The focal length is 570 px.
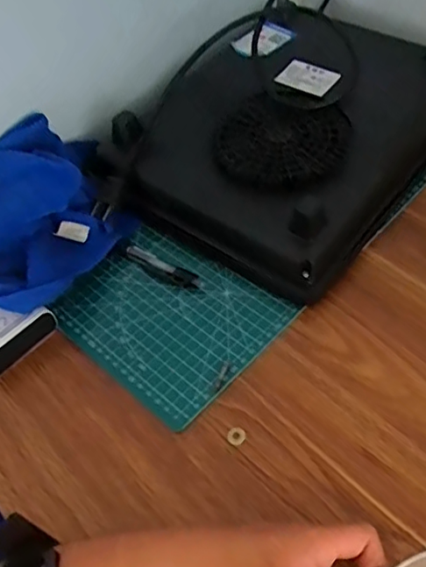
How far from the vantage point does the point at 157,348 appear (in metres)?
0.450

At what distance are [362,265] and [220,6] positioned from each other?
0.353 metres

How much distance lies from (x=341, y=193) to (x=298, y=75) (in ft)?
0.537

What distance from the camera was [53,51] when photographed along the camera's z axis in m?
0.454

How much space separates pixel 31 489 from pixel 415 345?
0.295 m

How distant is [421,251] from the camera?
0.482 metres

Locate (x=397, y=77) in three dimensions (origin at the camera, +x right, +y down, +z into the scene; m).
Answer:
(0.182, -0.204, 0.549)

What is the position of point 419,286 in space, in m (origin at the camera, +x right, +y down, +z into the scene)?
(0.171, 0.002, 0.461)

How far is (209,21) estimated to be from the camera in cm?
62.8

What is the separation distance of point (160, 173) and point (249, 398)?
243 millimetres

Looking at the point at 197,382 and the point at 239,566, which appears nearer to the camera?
the point at 239,566

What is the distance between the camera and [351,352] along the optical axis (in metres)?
0.428

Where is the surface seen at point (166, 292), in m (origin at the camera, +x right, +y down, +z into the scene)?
(-0.039, 0.007, 0.484)

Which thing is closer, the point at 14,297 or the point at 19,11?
the point at 19,11

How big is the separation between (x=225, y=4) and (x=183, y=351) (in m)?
0.415

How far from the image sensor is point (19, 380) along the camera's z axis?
0.456m

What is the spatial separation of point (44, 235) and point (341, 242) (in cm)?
25.3

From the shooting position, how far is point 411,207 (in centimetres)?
50.4

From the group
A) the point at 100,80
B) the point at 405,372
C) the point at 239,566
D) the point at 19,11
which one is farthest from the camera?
the point at 100,80

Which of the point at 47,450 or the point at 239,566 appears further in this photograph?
the point at 47,450

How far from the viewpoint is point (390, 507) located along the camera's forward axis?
0.359m

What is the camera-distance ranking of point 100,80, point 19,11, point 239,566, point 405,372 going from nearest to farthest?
point 239,566 → point 19,11 → point 405,372 → point 100,80

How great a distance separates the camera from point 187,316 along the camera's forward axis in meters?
0.465
